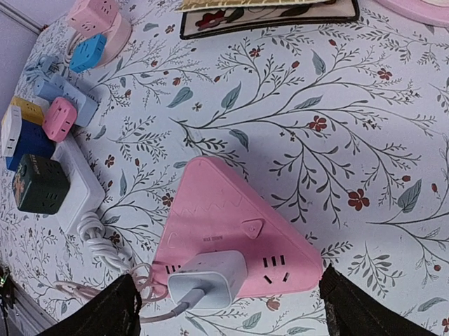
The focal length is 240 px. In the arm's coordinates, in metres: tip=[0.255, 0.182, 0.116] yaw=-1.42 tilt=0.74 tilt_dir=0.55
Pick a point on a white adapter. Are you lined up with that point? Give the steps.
White adapter: pixel (219, 273)
Going straight down, the gripper lands at: (263, 261)
Gap right in the picture ≈ -0.017 m
Gap up in the picture ≈ 0.000 m
Picture right, in the arm's axes = (cos(yaw), sin(yaw)) = (cos(-1.42), sin(-1.42)) = (0.150, -0.989)
Picture up, in the arm's axes = (-sin(yaw), cos(yaw)) = (0.989, 0.150)
Move = gap right * picture right + gap up * picture up = -0.017 * (0.150, -0.989) + 0.000 * (0.989, 0.150) = (-0.003, 0.017) m
Goal = tip + move = (0.255, 0.182) + (-0.003, 0.017) = (0.252, 0.199) m
Distance to move = sqrt((-0.003)^2 + 0.017^2) = 0.017 m
Lined up (within 0.02 m)? 0.017 < 0.02, so yes
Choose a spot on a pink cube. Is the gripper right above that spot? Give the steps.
Pink cube: pixel (61, 115)
Going straight down, the gripper lands at: (263, 261)
Gap right in the picture ≈ -0.262 m
Gap up in the picture ≈ 0.166 m
Picture right, in the arm's axes = (cos(yaw), sin(yaw)) = (cos(-1.42), sin(-1.42)) = (0.150, -0.989)
Picture up, in the arm's axes = (-sin(yaw), cos(yaw)) = (0.989, 0.150)
Move = gap right * picture right + gap up * picture up = -0.262 * (0.150, -0.989) + 0.166 * (0.989, 0.150) = (0.125, 0.284) m
Goal = tip + move = (0.255, 0.182) + (0.125, 0.284) = (0.380, 0.466) m
Distance to move = sqrt(0.125^2 + 0.284^2) = 0.310 m
Lined up (within 0.02 m)? 0.310 >= 0.02, so no
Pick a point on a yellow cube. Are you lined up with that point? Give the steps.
Yellow cube: pixel (31, 111)
Going straight down, the gripper lands at: (263, 261)
Gap right in the picture ≈ -0.355 m
Gap up in the picture ≈ 0.194 m
Picture right, in the arm's axes = (cos(yaw), sin(yaw)) = (cos(-1.42), sin(-1.42)) = (0.150, -0.989)
Picture up, in the arm's axes = (-sin(yaw), cos(yaw)) = (0.989, 0.150)
Move = gap right * picture right + gap up * picture up = -0.355 * (0.150, -0.989) + 0.194 * (0.989, 0.150) = (0.139, 0.380) m
Goal = tip + move = (0.255, 0.182) + (0.139, 0.380) = (0.394, 0.562) m
Distance to move = sqrt(0.139^2 + 0.380^2) = 0.405 m
Lined up (within 0.02 m)? 0.405 >= 0.02, so no
